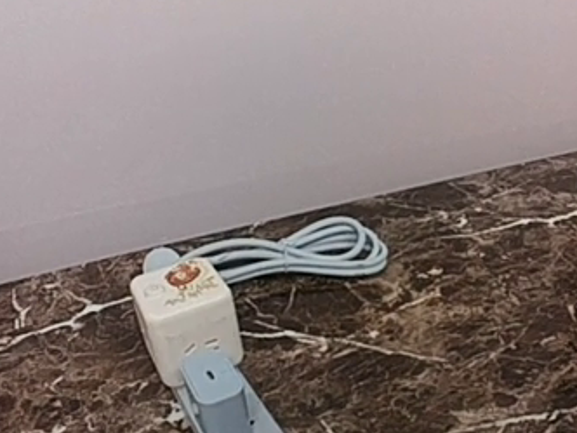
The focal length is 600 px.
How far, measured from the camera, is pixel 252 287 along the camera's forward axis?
1.722 ft

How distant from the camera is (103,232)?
1.986ft

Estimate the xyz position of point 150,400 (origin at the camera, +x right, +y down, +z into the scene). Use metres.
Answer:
(-0.099, 0.128, 0.400)

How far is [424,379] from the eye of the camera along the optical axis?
0.400 m

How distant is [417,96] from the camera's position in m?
0.692

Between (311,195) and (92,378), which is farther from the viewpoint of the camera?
(311,195)

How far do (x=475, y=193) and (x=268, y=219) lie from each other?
0.243 metres

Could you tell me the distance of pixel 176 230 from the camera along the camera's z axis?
63.9 cm

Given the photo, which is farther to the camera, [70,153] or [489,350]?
[70,153]

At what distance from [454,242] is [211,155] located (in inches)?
10.45

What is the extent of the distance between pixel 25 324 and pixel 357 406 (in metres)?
0.299

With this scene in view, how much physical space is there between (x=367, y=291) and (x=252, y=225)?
0.682ft

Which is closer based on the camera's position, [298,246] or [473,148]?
[298,246]

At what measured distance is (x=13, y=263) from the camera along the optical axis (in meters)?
0.577

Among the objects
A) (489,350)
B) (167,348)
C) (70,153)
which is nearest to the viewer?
(167,348)

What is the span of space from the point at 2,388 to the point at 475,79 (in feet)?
2.055

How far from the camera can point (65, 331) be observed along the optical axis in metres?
0.476

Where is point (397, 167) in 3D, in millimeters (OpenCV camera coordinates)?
(133, -60, 722)

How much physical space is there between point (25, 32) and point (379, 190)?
444mm

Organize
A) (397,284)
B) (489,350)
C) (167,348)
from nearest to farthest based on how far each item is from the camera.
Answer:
(167,348), (489,350), (397,284)

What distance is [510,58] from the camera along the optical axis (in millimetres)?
725

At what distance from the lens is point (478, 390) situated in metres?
0.384

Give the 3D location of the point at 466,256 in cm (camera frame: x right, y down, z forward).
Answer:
(16.8, 3.8, 54.7)
